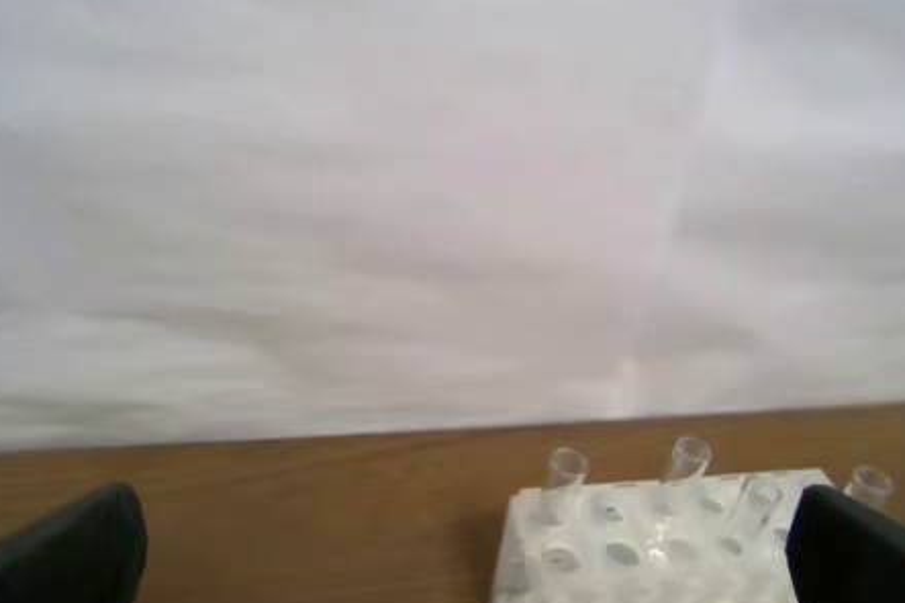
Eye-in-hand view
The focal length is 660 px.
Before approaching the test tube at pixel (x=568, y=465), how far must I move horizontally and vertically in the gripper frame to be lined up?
Right: 6.6 cm, then down: 24.9 cm
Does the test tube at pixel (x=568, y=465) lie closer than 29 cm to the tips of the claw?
No
